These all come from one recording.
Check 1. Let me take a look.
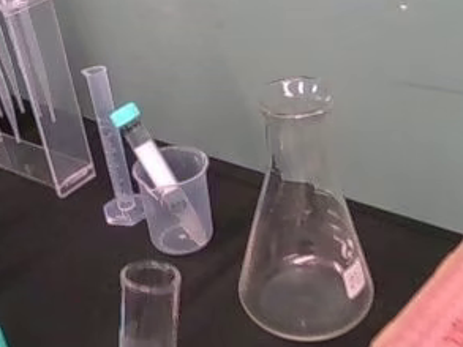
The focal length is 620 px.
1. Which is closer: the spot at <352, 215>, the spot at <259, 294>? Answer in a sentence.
In this photo, of the spot at <352, 215> and the spot at <259, 294>, the one closer to the camera is the spot at <259, 294>.
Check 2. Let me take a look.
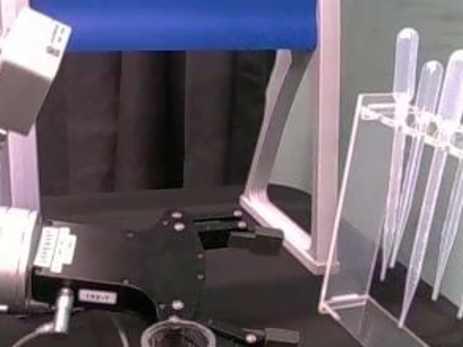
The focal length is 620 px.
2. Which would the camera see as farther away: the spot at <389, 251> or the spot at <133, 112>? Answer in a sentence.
Comparing how far the spot at <389, 251> and the spot at <133, 112> are from the camera, the farther is the spot at <133, 112>.
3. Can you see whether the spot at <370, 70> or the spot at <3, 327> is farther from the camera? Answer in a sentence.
In terms of distance to the camera, between the spot at <370, 70> and the spot at <3, 327> the larger belongs to the spot at <370, 70>.
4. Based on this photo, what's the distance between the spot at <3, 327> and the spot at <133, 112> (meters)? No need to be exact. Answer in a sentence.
distance from the spot at <3, 327> to the spot at <133, 112> is roughly 0.60 m
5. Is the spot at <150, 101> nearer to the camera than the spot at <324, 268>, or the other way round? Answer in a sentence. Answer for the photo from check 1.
In the depth comparison of the spot at <324, 268> and the spot at <150, 101>, the closer one is the spot at <324, 268>.
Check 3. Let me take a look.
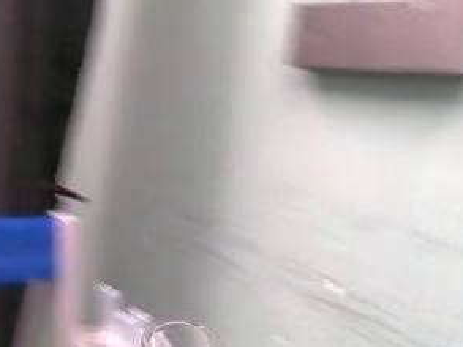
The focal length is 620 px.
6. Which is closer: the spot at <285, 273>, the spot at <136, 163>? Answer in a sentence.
Comparing the spot at <285, 273> and the spot at <136, 163>, the smaller distance from the camera belongs to the spot at <285, 273>.
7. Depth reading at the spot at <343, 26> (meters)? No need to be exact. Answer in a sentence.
Measured from the camera, the spot at <343, 26> is 0.97 m away.
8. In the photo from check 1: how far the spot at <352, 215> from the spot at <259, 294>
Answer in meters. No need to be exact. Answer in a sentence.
The real-world distance between the spot at <352, 215> and the spot at <259, 294> is approximately 0.14 m.
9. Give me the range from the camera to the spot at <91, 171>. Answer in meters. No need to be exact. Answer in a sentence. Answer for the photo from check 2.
The spot at <91, 171> appears at a camera distance of 1.14 m.
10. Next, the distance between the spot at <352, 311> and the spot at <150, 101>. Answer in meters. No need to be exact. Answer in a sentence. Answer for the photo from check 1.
As the crow flies, the spot at <352, 311> to the spot at <150, 101> is 0.71 m.
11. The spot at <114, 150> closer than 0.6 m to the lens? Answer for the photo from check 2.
No
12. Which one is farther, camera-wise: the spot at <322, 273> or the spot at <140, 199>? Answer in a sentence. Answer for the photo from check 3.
Between the spot at <322, 273> and the spot at <140, 199>, the more distant from the lens is the spot at <140, 199>.
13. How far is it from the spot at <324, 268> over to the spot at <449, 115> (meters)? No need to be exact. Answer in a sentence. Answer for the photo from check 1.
The actual distance between the spot at <324, 268> and the spot at <449, 115> is close to 0.42 m.
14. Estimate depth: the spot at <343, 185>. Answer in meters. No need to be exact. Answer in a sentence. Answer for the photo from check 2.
From the lens, the spot at <343, 185> is about 0.52 m away.
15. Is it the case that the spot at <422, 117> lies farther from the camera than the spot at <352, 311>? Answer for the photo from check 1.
Yes
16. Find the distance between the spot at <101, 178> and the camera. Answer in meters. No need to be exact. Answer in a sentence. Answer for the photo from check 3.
The spot at <101, 178> has a depth from the camera of 1.40 m.
